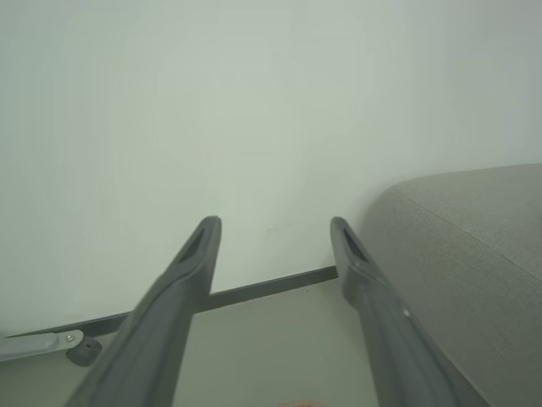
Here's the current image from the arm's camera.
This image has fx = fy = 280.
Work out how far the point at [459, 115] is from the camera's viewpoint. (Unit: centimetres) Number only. 70.9
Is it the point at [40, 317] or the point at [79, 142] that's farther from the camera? point at [40, 317]
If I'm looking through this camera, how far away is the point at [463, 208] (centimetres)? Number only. 51.2
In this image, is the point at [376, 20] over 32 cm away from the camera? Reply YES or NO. YES
